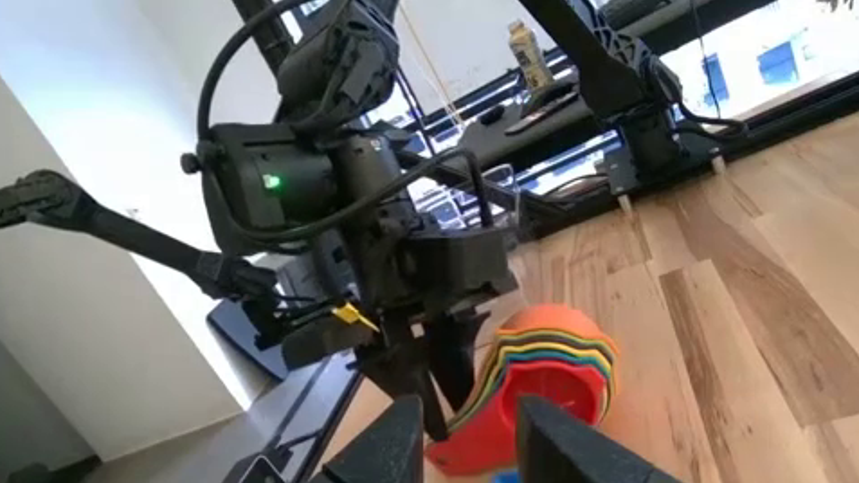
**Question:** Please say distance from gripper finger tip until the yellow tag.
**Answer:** 23.0 centimetres

